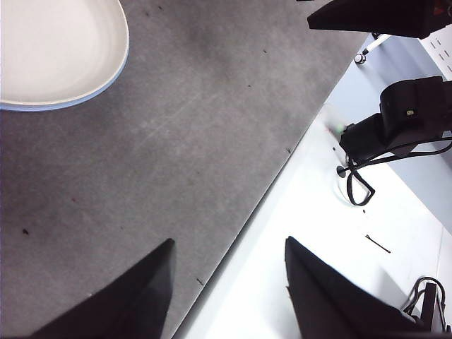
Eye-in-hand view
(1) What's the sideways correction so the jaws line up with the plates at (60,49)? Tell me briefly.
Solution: Probably 160 mm left.
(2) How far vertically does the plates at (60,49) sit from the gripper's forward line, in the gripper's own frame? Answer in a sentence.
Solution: I'd say 71 mm up.
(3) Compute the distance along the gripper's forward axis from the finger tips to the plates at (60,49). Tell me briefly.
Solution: About 215 mm.
